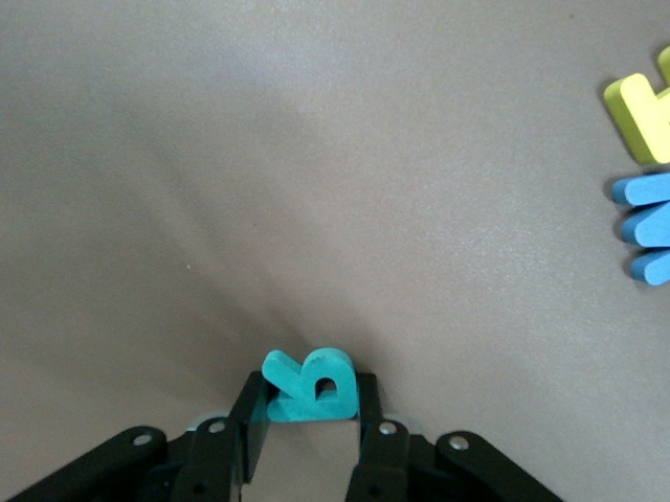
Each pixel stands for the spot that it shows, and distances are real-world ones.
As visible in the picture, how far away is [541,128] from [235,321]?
0.424 feet

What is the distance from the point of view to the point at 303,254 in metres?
0.147

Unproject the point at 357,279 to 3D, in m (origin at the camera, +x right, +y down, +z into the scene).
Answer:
(0.007, 0.009, 0.148)

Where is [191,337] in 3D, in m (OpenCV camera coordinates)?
(-0.055, 0.031, 0.152)

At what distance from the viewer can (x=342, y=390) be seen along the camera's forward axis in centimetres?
14.7

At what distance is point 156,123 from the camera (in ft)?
0.461

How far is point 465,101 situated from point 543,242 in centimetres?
5.7

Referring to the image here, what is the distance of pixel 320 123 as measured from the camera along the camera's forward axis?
0.140 m

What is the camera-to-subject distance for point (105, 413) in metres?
0.158

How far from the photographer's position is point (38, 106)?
0.140m

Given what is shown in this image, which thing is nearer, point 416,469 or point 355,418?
point 416,469

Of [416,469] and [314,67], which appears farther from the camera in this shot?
[314,67]

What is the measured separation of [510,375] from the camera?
0.503ft

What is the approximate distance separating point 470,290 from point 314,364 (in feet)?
0.206

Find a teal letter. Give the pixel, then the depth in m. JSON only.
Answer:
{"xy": [312, 385], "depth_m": 0.146}

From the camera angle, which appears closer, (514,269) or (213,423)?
(213,423)

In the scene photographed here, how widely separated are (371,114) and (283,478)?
0.144m

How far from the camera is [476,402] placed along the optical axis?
0.509 ft
